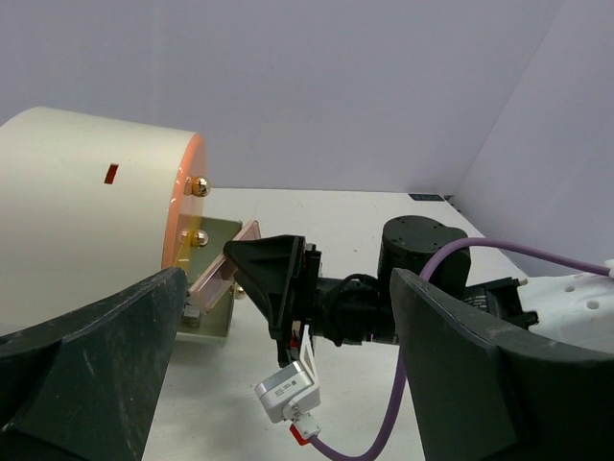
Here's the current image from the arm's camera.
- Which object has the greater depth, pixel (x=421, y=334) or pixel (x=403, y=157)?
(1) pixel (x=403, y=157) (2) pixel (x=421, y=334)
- (1)
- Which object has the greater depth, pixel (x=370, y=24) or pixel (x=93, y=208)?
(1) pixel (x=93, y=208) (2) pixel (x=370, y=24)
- (2)
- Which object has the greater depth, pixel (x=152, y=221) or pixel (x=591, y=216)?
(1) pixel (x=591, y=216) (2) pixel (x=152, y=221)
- (1)
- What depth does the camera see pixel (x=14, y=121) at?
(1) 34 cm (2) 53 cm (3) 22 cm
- (1)
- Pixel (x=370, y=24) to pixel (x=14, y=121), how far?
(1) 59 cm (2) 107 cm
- (1)
